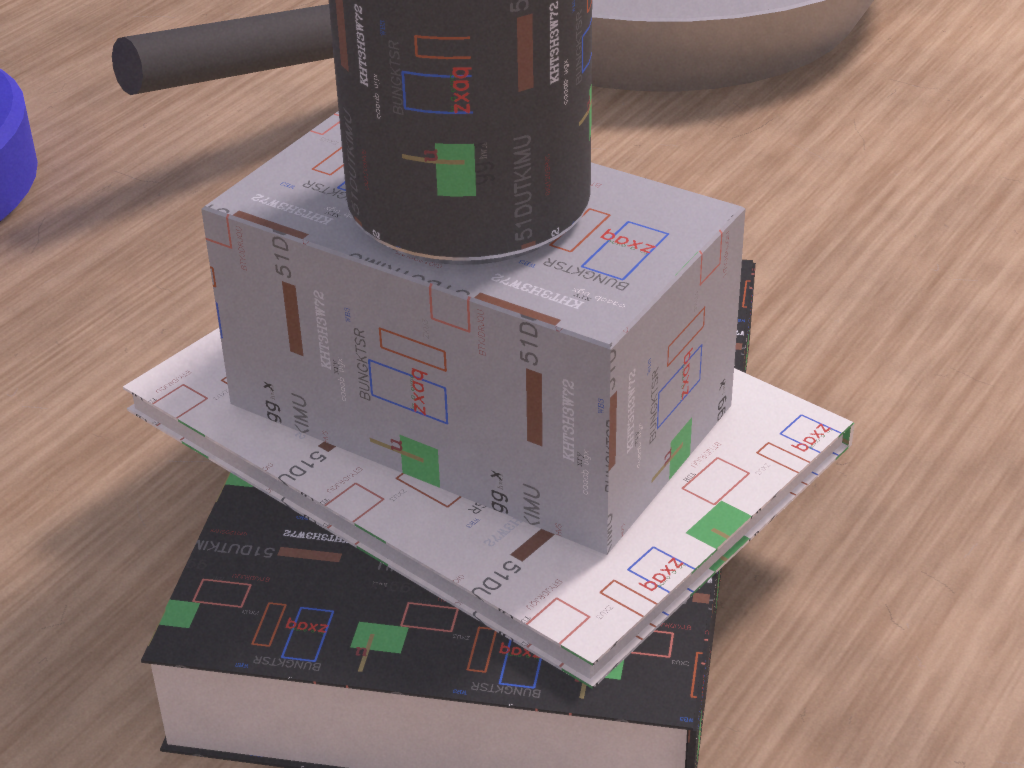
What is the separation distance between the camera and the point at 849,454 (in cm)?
57.0

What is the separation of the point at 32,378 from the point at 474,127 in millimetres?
251

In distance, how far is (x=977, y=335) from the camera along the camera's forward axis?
62.1 centimetres

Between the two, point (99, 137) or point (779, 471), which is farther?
point (99, 137)

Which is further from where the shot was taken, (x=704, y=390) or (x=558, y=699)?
(x=704, y=390)

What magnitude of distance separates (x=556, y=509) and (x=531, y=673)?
0.151 feet

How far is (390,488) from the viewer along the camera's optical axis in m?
0.493

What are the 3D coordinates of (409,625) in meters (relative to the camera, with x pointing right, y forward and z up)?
(-0.027, 0.463, -0.064)

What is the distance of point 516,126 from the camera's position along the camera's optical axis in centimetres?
42.9

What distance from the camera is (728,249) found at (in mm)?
475

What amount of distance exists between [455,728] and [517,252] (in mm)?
124

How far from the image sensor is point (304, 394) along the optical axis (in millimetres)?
501

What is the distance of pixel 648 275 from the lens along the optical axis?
1.476 ft

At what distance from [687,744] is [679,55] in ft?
1.229

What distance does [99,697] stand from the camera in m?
0.493

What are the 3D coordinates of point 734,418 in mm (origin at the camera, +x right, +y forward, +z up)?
(65, 514, -10)
